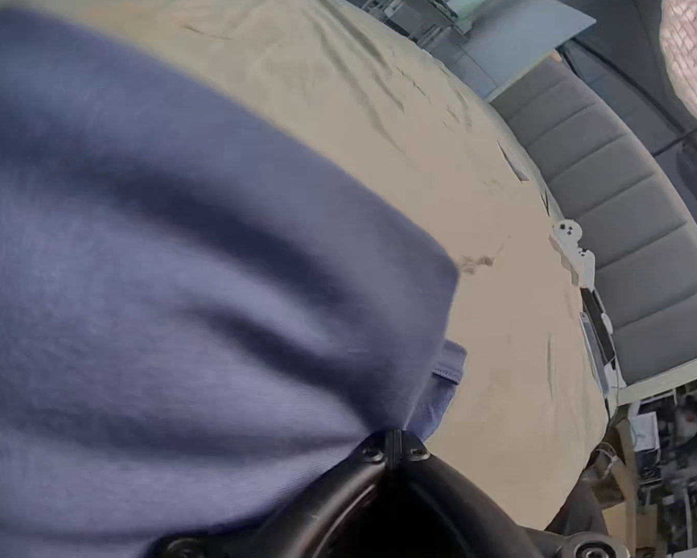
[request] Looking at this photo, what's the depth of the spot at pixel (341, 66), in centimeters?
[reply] 28 centimeters from the camera.
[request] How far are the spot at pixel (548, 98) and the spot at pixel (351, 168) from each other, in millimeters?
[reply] Straight line: 1007 millimeters.
